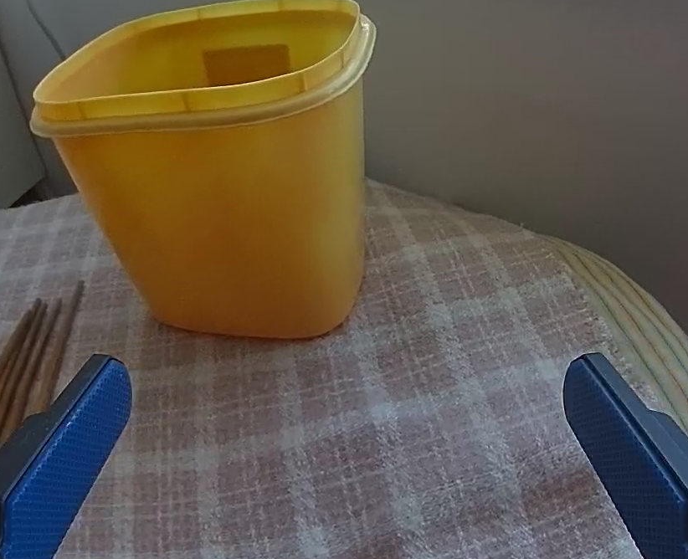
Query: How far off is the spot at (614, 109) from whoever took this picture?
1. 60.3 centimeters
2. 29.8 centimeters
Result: 2
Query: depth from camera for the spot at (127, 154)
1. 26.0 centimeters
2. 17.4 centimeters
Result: 2
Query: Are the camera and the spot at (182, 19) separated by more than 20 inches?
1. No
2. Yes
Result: 1
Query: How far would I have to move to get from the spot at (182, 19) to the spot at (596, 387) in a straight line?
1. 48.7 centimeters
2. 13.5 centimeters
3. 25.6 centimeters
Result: 3
